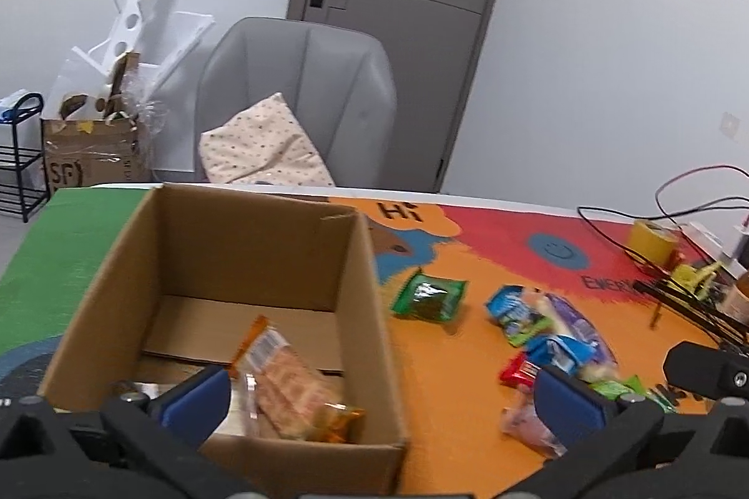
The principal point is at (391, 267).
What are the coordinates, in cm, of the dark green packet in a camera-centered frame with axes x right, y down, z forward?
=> (3.8, 3.4, 40.1)
